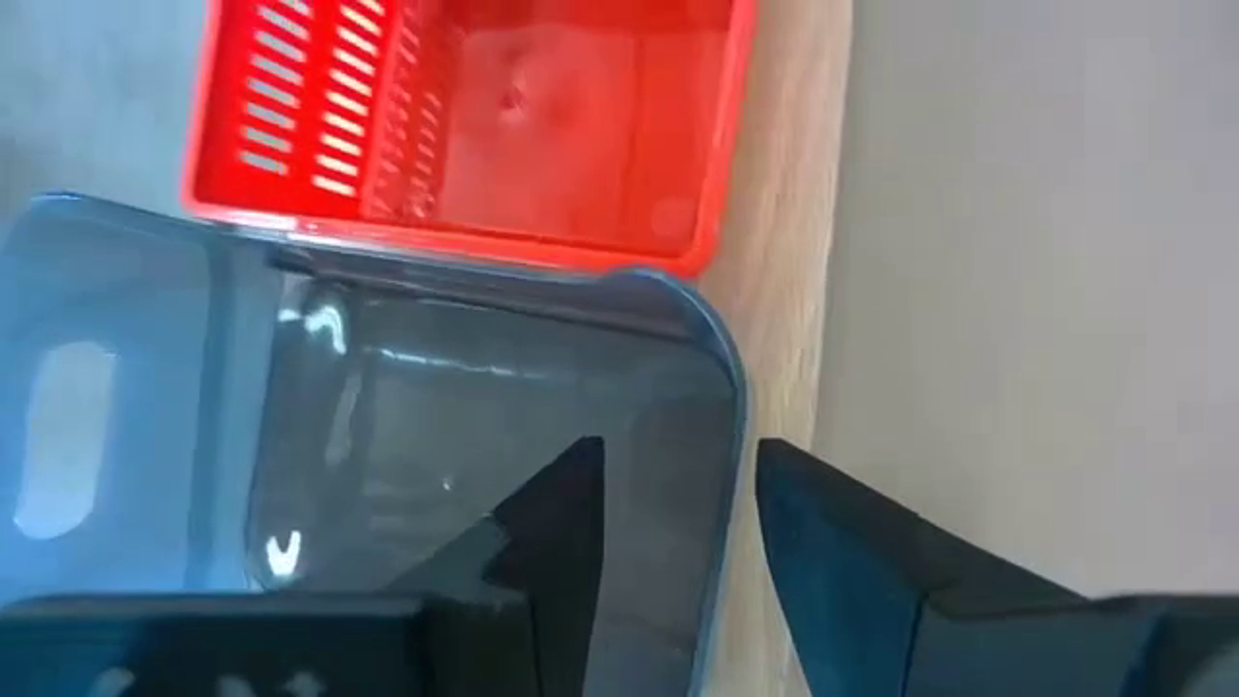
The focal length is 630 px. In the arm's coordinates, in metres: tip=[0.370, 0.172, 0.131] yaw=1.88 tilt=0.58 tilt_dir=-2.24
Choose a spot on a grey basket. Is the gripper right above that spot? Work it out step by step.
Grey basket: pixel (388, 484)
Spot straight below the gripper: (780, 446)
Offset right in the image ≈ -0.154 m
Offset up in the image ≈ -0.015 m
Image right, in the arm's axes = (cos(yaw), sin(yaw)) = (cos(1.88), sin(1.88)) = (-0.304, 0.953)
Image up, in the arm's axes = (-sin(yaw), cos(yaw)) = (-0.953, -0.304)
Move = offset right × image right + offset up × image up = -0.154 × (-0.304, 0.953) + (-0.015) × (-0.953, -0.304) = (0.061, -0.142) m
Goal = tip + move = (0.370, 0.172) + (0.061, -0.142) = (0.431, 0.030) m
Distance to move = √(0.061² + (-0.142)²) = 0.155 m
Lined up (within 0.02 m)? 0.155 ≥ 0.02, so no
